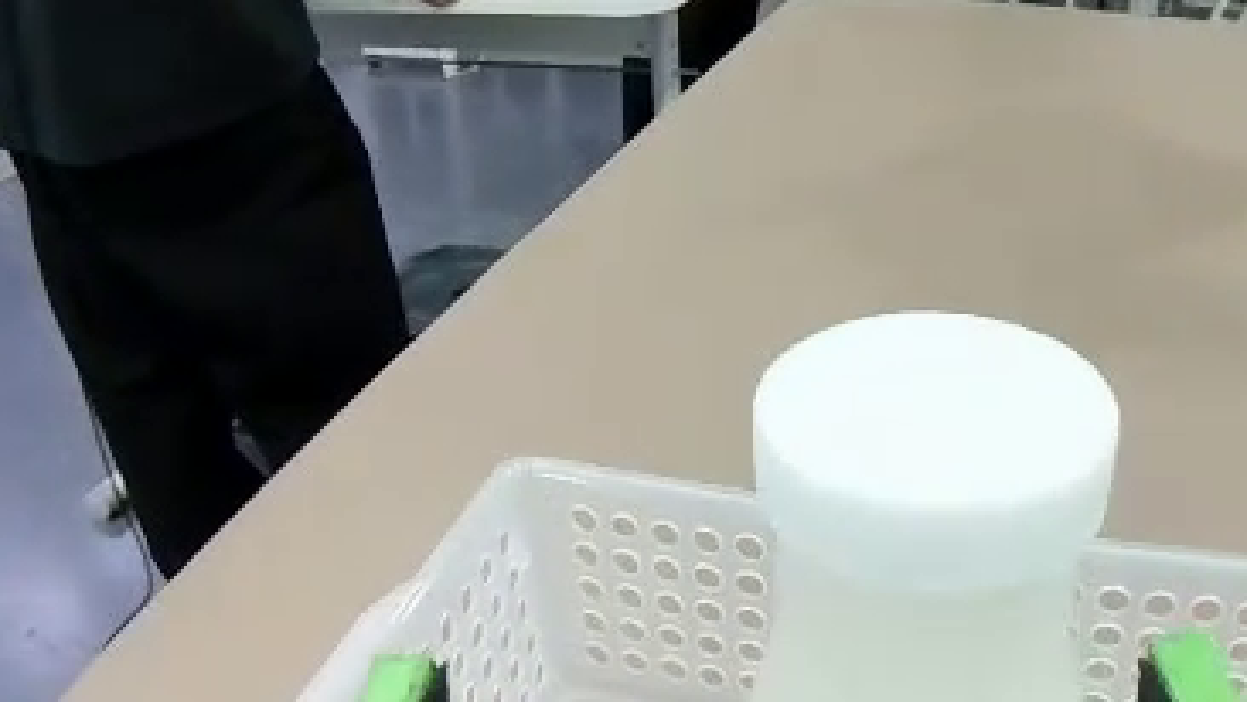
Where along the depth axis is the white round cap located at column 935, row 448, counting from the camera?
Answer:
158 mm
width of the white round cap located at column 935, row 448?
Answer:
47 mm
